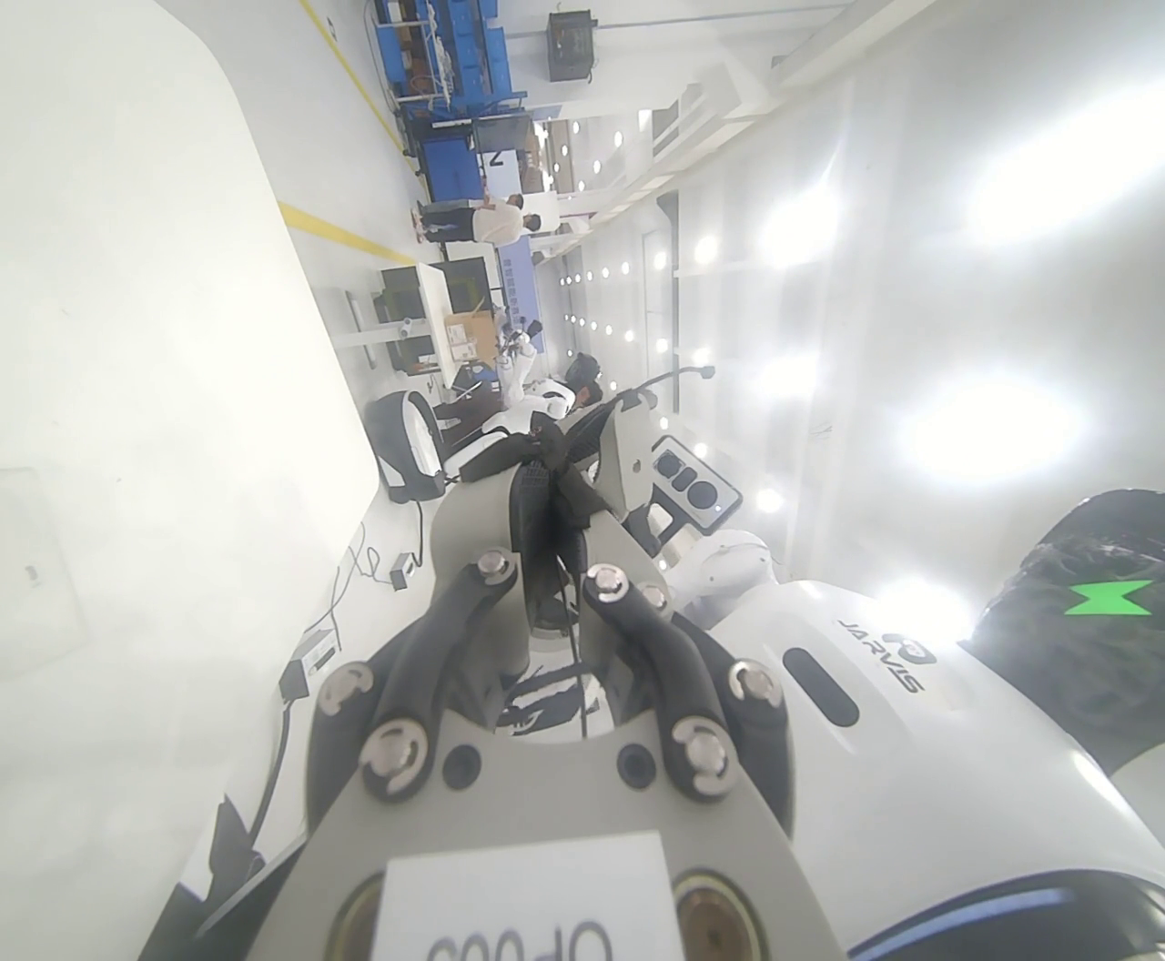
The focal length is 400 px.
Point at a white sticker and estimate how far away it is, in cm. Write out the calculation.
Pixel: (523, 896)
Opposite edges: (379, 896), (672, 896)
Apparent size = 672 - 379 = 293 px
True size ≈ 3.8 cm
Distance from the camera = focal length * true size / apparent size = 400 * 3.8 / 293 = 5.2 cm
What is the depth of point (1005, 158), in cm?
255.5
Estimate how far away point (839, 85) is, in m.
3.470
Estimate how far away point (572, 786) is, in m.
0.063
